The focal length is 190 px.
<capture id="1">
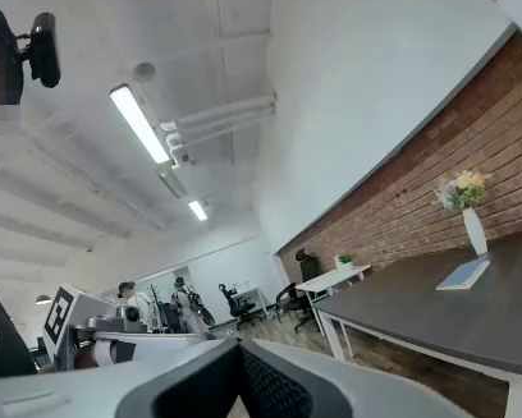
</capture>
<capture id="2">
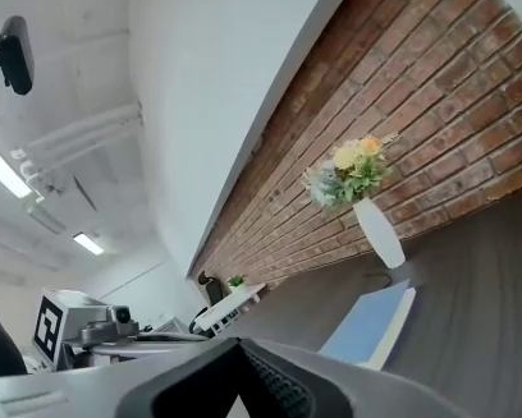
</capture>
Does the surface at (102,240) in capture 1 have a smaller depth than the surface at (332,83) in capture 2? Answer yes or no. no
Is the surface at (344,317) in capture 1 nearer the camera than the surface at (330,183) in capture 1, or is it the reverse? the surface at (344,317) in capture 1
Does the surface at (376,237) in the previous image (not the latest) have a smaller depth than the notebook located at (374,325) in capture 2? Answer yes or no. no
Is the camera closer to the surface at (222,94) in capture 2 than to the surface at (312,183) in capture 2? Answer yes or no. no
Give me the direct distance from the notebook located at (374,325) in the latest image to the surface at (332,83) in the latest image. 2.3 feet
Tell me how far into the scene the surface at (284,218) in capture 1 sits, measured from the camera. 11.0 feet
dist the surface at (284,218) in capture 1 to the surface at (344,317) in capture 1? 8.6 feet
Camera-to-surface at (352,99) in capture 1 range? 3.8 feet
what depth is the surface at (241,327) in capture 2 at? 2.6 feet
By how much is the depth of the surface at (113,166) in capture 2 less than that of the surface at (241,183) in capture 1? 6.7 feet
